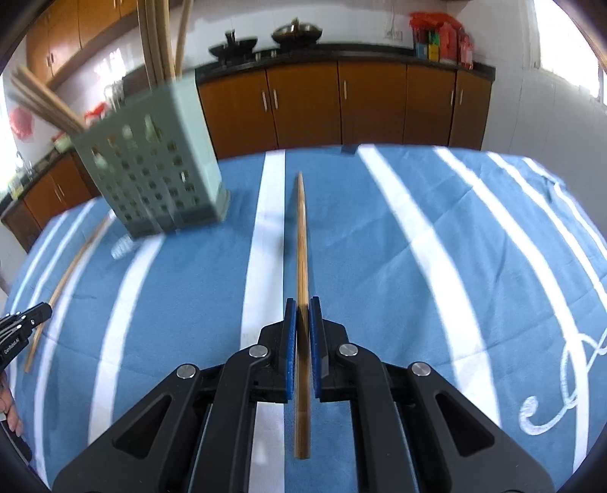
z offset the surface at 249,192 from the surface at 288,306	13.8 cm
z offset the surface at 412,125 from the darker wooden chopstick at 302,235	103.7 cm
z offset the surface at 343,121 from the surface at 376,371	111.8 cm
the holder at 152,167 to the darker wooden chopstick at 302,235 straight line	14.4 cm
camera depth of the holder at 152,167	16.4 cm
